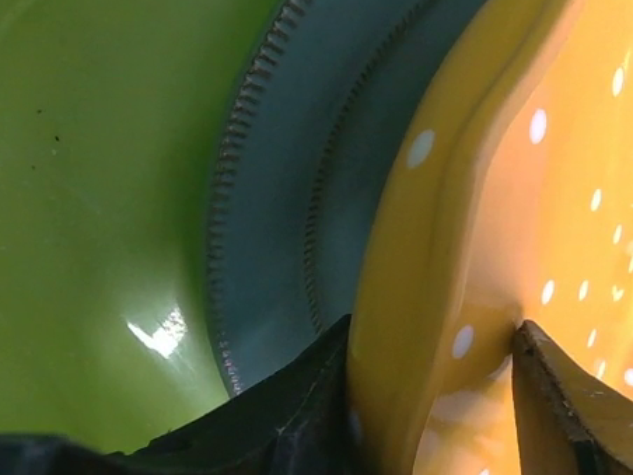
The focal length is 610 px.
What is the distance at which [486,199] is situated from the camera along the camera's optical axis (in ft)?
0.372

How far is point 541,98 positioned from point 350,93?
1.84 inches

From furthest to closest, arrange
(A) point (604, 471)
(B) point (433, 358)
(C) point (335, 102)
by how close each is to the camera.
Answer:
(C) point (335, 102)
(B) point (433, 358)
(A) point (604, 471)

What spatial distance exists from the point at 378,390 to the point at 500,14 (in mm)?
74

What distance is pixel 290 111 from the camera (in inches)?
5.61

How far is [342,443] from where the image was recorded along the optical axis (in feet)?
0.362

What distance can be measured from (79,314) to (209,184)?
0.132ft

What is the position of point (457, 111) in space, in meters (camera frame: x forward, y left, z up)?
(0.105, -0.025, 0.022)

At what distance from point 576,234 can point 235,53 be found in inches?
3.70

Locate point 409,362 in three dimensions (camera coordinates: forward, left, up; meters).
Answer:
(0.103, -0.016, -0.021)

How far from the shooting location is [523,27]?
0.345ft

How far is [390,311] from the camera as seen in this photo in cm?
10.6

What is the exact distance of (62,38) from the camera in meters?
0.122

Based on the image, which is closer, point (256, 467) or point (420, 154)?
point (256, 467)

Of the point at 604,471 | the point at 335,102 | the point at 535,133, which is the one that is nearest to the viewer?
the point at 604,471

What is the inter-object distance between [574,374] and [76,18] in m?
0.111

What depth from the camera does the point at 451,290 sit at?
0.325 ft

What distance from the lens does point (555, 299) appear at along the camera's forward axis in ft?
0.486

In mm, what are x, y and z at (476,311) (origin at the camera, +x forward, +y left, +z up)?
(120, -33, -15)

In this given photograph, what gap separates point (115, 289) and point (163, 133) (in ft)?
0.122

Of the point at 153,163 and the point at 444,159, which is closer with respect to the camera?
the point at 444,159

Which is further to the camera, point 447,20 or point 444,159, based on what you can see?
point 447,20

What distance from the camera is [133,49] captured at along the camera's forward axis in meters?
0.131
